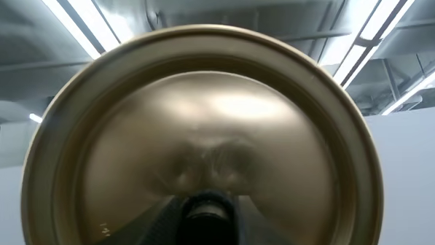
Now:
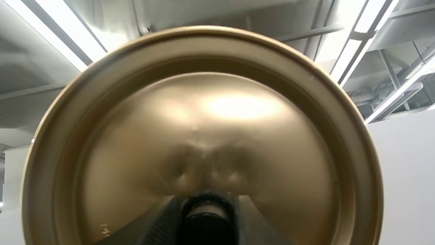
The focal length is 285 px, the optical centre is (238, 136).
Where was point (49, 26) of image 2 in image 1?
[58, 1]
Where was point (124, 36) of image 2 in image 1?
[133, 20]
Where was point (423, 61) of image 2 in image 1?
[425, 75]
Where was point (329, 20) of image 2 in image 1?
[336, 24]
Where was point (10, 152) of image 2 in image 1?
[6, 125]
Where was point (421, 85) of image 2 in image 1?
[420, 99]
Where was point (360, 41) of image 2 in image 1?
[364, 48]
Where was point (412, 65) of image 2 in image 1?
[413, 78]
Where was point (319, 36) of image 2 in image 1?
[325, 39]
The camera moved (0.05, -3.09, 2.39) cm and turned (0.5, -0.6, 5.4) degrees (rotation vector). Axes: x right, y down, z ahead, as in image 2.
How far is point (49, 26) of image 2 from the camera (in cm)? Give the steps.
Match in image 1: (58, 1)
Lens distortion: small
Without the rotation = (58, 1) rotated by (-0.5, 0.6, -5.4) degrees = (51, 22)
Shift in y = 22 - 26 = -4 px, too small to triangulate
Estimated depth ≈ 149.7 cm
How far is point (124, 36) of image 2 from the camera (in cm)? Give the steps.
Match in image 1: (133, 20)
Lens distortion: small
Without the rotation = (133, 20) rotated by (-0.5, 0.6, -5.4) degrees = (126, 34)
Shift in x = 126 - 124 = 2 px, too small to triangulate
Estimated depth ≈ 211.7 cm
